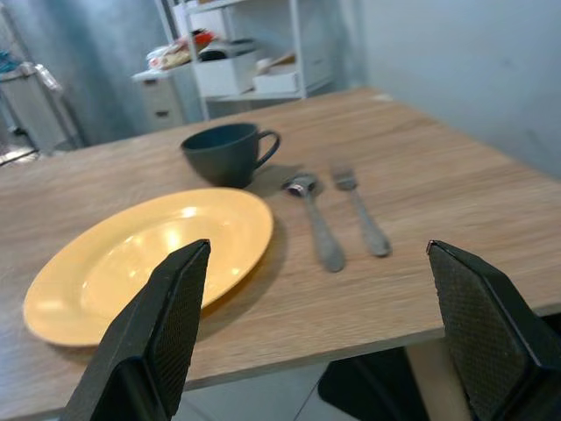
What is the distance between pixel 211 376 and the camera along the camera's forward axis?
0.224 m

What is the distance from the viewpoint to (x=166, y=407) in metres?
0.072

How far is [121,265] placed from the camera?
0.337 metres

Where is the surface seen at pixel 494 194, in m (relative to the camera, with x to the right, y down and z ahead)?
(0.205, -0.008, 0.335)

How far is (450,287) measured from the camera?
9.4 cm

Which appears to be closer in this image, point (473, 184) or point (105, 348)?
point (105, 348)

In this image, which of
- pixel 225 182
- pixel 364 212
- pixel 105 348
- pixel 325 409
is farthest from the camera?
pixel 325 409

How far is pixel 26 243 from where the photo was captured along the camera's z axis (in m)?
0.417

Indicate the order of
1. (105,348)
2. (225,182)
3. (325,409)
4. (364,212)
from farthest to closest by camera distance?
(325,409) > (225,182) > (364,212) > (105,348)

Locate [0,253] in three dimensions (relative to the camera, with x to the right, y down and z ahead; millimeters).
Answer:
(-322, 58, 407)

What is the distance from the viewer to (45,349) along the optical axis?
26.4 centimetres

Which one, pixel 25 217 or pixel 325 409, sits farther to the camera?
pixel 325 409

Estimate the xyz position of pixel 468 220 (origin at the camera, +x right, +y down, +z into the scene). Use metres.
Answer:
(0.166, 0.016, 0.309)

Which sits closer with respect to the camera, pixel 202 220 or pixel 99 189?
pixel 202 220

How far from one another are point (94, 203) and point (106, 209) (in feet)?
0.139

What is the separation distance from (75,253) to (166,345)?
12.53 inches

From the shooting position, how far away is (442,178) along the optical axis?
38.1 cm

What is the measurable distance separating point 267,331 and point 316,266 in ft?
0.238

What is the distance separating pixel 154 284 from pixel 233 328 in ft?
0.608

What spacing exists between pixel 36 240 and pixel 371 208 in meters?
0.387

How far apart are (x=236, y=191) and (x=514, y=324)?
0.339 m

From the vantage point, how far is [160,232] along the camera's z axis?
14.66 inches

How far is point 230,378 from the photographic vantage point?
22.5 cm
